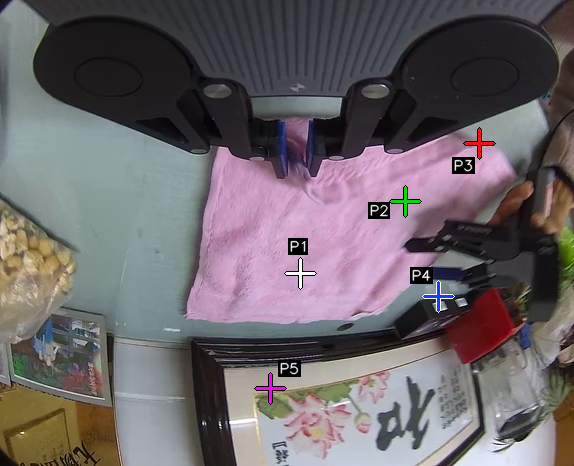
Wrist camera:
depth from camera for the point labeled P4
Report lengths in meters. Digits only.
0.516
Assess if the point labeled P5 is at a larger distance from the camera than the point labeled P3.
yes
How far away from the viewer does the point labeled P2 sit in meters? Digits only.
0.240
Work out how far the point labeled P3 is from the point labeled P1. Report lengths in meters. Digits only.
0.234
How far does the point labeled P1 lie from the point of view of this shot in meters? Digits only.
0.289
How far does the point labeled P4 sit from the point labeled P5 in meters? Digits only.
0.395
